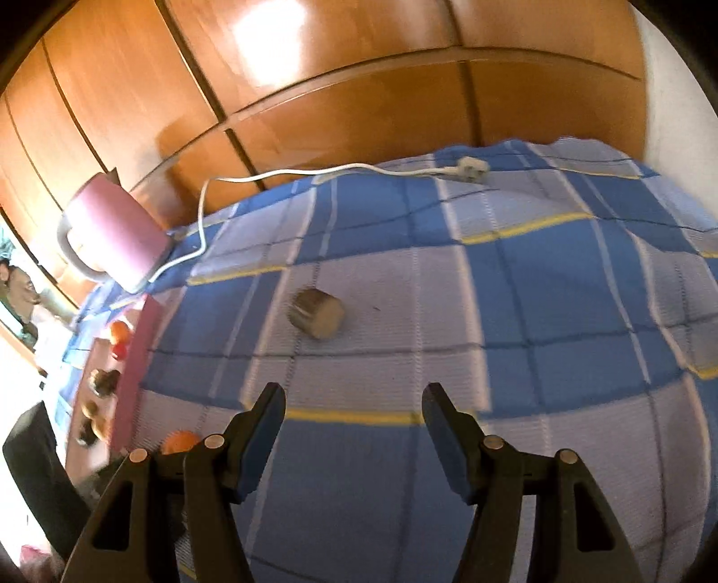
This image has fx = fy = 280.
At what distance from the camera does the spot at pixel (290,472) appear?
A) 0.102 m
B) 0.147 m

B

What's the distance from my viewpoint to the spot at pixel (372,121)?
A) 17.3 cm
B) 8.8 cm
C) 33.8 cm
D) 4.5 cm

C

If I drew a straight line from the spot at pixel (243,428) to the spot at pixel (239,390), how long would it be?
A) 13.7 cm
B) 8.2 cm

A

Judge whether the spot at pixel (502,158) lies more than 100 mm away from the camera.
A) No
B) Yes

B

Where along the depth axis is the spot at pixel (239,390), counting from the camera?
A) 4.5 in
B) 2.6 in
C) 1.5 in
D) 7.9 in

D

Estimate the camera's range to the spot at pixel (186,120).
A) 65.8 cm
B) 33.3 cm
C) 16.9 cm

B

